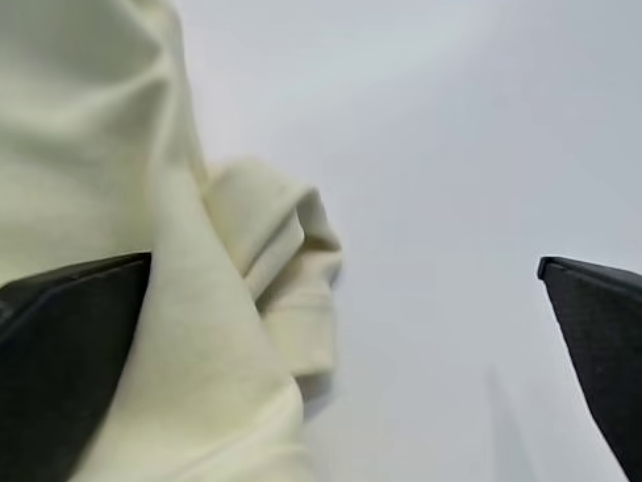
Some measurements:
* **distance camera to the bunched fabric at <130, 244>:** 10.2 cm.
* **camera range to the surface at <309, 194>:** 12.1 cm.
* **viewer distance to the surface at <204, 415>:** 8.2 cm.
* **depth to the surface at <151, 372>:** 8.6 cm.
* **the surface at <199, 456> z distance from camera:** 7.7 cm.
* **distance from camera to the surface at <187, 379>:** 8.5 cm.
